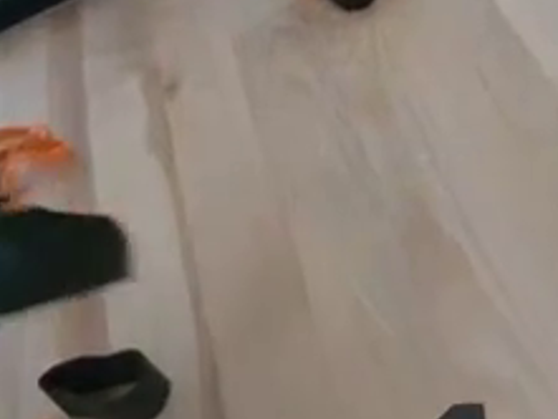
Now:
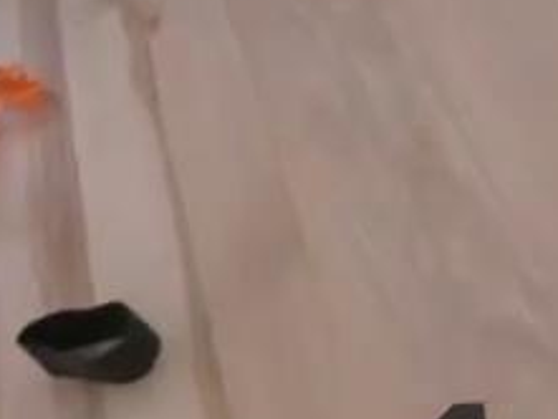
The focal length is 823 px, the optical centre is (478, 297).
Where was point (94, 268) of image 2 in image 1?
[111, 319]
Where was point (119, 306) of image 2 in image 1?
[135, 353]
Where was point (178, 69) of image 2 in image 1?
[193, 133]
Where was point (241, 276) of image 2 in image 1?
[247, 327]
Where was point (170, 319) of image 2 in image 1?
[181, 367]
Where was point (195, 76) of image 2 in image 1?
[209, 140]
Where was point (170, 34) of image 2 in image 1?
[187, 99]
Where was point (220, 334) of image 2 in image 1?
[227, 381]
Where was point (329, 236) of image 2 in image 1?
[329, 291]
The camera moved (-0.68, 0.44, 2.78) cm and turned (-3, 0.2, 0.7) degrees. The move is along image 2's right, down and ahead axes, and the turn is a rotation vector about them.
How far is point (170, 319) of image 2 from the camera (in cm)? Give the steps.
Same point in image 1: (181, 367)
Lens distortion: small
Corrected for the turn = (181, 367) rotated by (3, -0.2, -0.7) degrees = (179, 327)
Disparity in x = 179 - 170 = 9 px, too small to triangulate
Depth ≈ 32.4 cm
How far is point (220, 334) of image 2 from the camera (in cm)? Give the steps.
Same point in image 1: (227, 381)
Lens distortion: small
Corrected for the turn = (227, 381) rotated by (3, -0.2, -0.7) degrees = (226, 341)
Disparity in y = 341 - 334 = 7 px, too small to triangulate
Depth ≈ 31.3 cm
